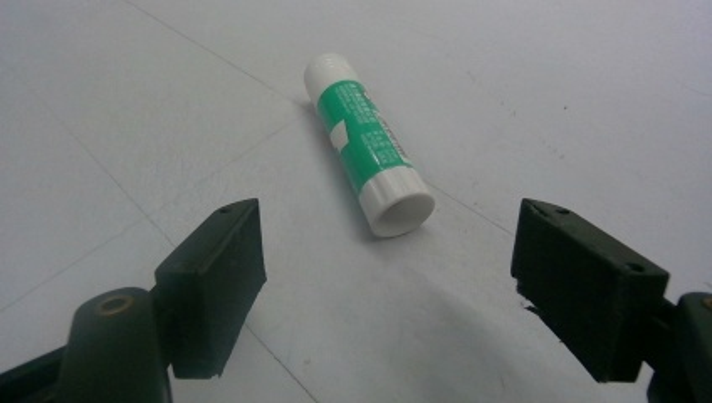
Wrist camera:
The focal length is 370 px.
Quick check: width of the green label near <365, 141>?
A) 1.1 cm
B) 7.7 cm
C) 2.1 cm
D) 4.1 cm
C
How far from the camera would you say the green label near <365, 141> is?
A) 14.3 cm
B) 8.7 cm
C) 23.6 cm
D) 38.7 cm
A
